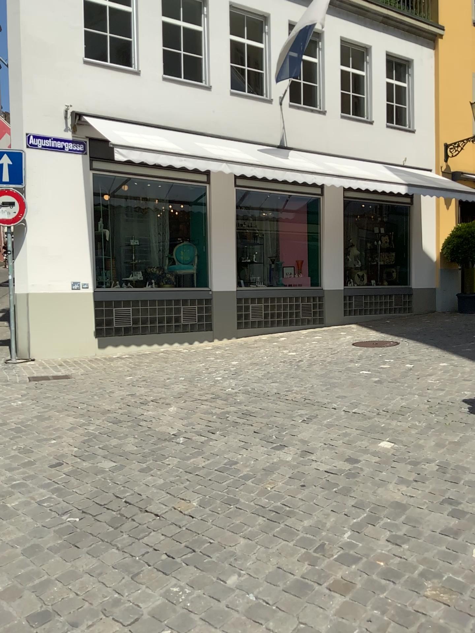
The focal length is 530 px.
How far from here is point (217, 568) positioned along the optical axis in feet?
7.63

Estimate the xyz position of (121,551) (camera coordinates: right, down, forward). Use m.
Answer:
(-0.55, 1.11, 2.47)

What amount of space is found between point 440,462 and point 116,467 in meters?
2.17

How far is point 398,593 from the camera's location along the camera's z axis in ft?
7.01

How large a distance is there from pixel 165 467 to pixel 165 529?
861 mm

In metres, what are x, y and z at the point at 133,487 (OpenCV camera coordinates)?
(-0.64, 1.05, 3.19)

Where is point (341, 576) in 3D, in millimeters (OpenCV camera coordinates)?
(441, 1121, 2256)

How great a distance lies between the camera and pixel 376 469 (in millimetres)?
3400

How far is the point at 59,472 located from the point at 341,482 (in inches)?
71.7

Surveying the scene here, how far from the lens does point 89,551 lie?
2.47m

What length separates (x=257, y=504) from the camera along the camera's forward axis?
2936 millimetres

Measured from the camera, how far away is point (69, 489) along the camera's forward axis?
3.18m

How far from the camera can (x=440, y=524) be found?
270 centimetres

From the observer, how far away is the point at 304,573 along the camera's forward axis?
7.48ft

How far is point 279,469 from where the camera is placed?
3424 mm
